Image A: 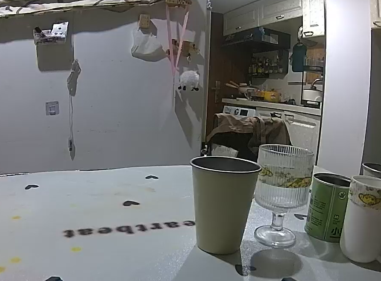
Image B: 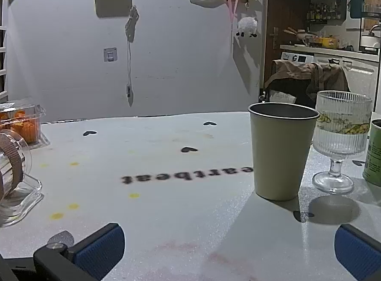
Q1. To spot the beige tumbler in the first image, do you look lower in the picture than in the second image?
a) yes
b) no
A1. a

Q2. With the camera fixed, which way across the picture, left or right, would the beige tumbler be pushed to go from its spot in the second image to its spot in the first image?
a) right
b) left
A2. b

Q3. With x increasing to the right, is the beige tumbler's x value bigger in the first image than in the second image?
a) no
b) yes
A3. a

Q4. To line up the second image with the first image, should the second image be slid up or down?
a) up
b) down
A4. b

